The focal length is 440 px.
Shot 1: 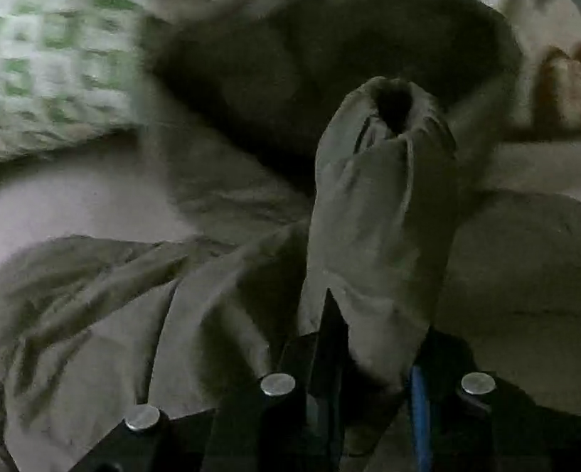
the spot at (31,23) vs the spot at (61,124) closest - the spot at (31,23)
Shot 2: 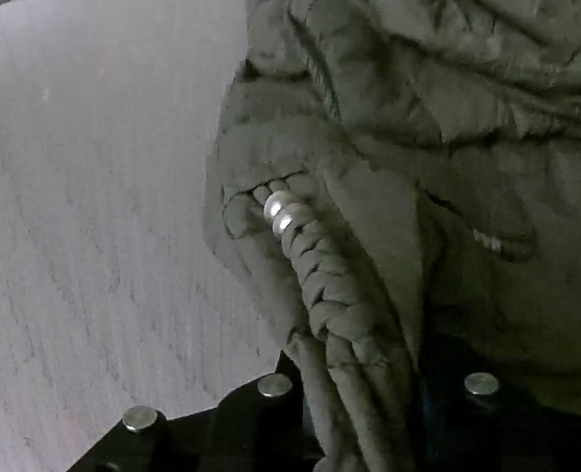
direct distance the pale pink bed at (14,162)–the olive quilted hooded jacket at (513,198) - 35 centimeters
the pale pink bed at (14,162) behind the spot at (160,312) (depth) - 5 centimeters
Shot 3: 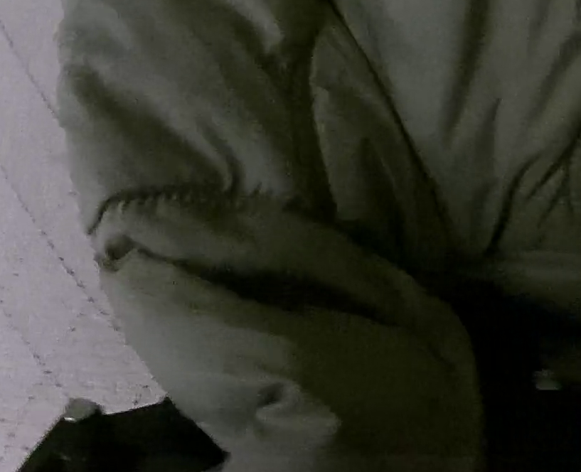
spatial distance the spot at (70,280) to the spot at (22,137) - 7 centimeters
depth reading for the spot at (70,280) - 16 centimeters
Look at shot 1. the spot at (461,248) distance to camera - 33 centimeters
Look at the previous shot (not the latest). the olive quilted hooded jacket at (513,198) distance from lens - 26 centimeters
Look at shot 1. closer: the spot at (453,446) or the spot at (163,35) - the spot at (453,446)
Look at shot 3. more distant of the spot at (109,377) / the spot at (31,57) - the spot at (31,57)
